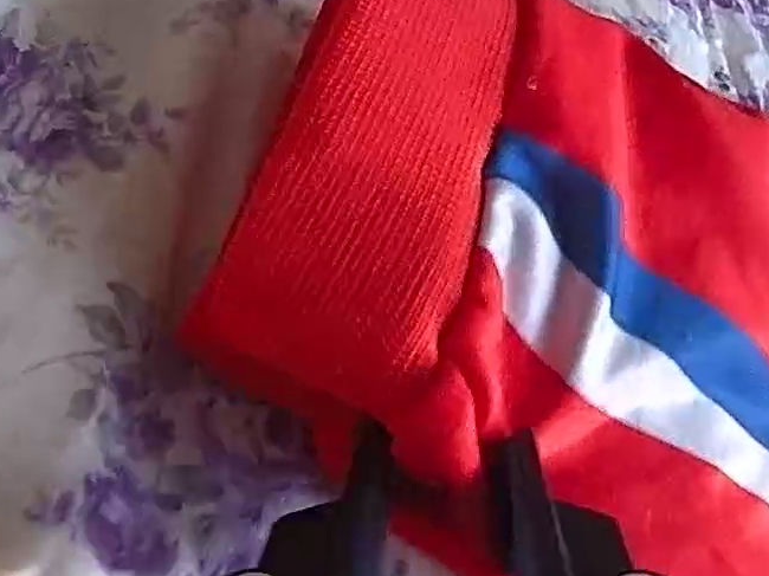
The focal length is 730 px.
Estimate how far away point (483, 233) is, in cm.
12.2
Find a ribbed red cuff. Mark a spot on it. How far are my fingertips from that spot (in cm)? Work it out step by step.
Where the fingertips would meet: at (440, 466), depth ≈ 13.1 cm
Ribbed red cuff: at (376, 161), depth ≈ 11.6 cm
Ahead = object depth - fingertip depth = 11.6 - 13.1 = -1.5 cm
Right of the fingertips ≈ -1.0 cm
Down from the fingertips ≈ -5.3 cm
Straight-line distance = √(ahead² + right² + down²) = √((-1.5)² + (-1.0)² + (-5.3)²) = 5.6 cm
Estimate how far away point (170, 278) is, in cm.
13.1
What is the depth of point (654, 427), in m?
0.136
